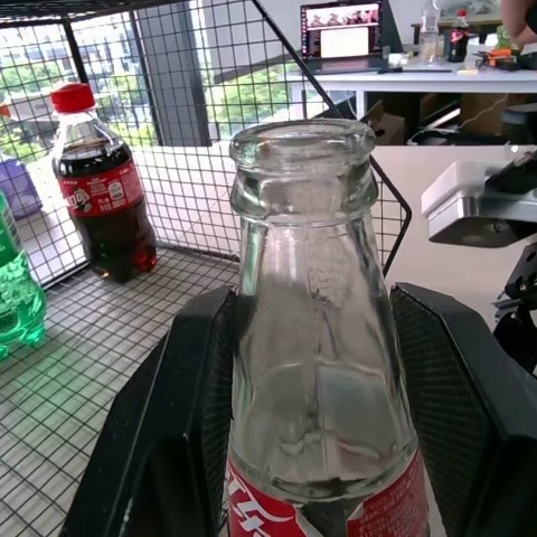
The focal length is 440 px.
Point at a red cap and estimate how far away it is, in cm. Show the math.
Pixel: (72, 97)
Endpoints: (53, 102), (91, 92)
Size in the image = √((91 - 53)² + (102 - 92)²) = 39 px
Actual size ≈ 2.8 cm
Distance from the camera = focal length · actual size / size in the image = 440 · 2.8 / 39 = 31.6 cm
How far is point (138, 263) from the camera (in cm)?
37.4
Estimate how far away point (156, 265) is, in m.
0.398
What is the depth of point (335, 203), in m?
0.090
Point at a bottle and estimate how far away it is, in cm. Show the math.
Pixel: (323, 452)
Endpoints: (237, 336), (394, 326)
Size in the image = √((394 - 237)² + (336 - 326)²) = 157 px
Actual size ≈ 3.5 cm
Distance from the camera = focal length · actual size / size in the image = 440 · 3.5 / 157 = 9.8 cm
